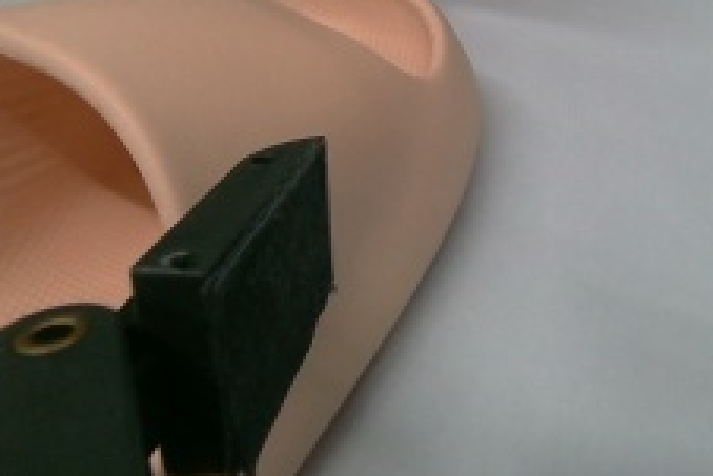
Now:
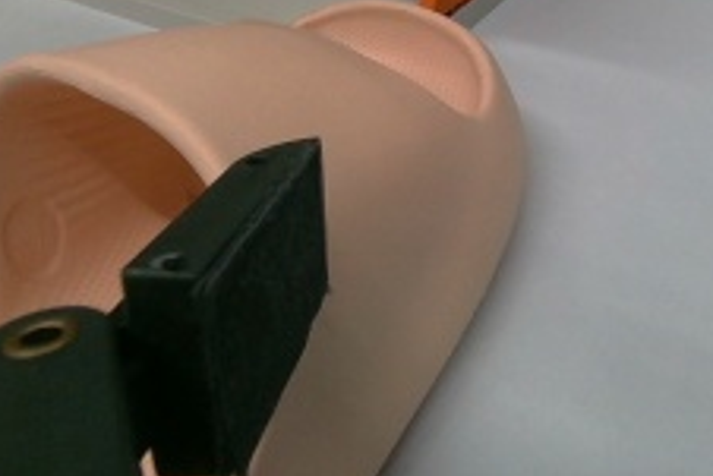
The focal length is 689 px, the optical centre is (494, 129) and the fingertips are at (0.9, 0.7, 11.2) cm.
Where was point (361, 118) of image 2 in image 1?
[305, 82]
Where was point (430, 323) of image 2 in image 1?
[376, 282]
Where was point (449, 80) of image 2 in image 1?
[401, 44]
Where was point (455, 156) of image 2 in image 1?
[405, 119]
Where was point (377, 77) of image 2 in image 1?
[326, 42]
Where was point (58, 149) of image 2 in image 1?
out of view
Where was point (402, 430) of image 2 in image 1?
[348, 388]
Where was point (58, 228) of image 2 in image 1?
out of view
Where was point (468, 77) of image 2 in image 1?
[420, 41]
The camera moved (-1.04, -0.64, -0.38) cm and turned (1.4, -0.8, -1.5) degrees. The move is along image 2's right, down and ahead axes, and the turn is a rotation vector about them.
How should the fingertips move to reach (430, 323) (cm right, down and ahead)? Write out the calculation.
Match in image 1: (376, 282)
Lens distortion: small
Corrected for the turn = (376, 282) rotated by (-1.4, 0.8, 1.5) degrees = (381, 296)
Disparity in x = 381 - 430 = -49 px
Pixels from centre = 381 - 494 = -113 px
Depth = (focal length * move right - pixels from centre * move ahead) / disparity = (689 * (-1.04) - (-113) * (-0.38)) / (-49) = (-716.56 - 42.94) / (-49) = -759.5 / (-49) = 15.5 cm
Right of the camera = (x - centre x) * depth / focal length = (430 - 494) * 15.5 / 689 = -1.4 cm
Down from the camera = (y - centre y) * depth / focal length = (323 - 129) * 15.5 / 689 = 4.4 cm
Offset = (right, down, depth) - fingertips = (-1.4, 4.4, 15.5) - (0.9, 0.7, 11.2) = (-2.3, 3.7, 4.3) cm
Between the fingers? no
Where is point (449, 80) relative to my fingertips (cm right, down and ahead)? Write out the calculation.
Match in image 1: (401, 44)
Lens distortion: small
Corrected for the turn = (401, 44) rotated by (-1.4, 0.8, 1.5) degrees = (413, 59)
Disparity in x = 413 - 449 = -36 px
Pixels from centre = 413 - 494 = -81 px
Depth = (focal length * move right - pixels from centre * move ahead) / disparity = (689 * (-1.04) - (-81) * (-0.38)) / (-36) = (-716.56 - 30.78) / (-36) = -747.34 / (-36) = 20.8 cm
Right of the camera = (x - centre x) * depth / focal length = (449 - 494) * 20.8 / 689 = -1.4 cm
Down from the camera = (y - centre y) * depth / focal length = (80 - 129) * 20.8 / 689 = -1.5 cm
Offset = (right, down, depth) - fingertips = (-1.4, -1.5, 20.8) - (0.9, 0.7, 11.2) = (-2.3, -2.2, 9.6) cm
Between the fingers? no
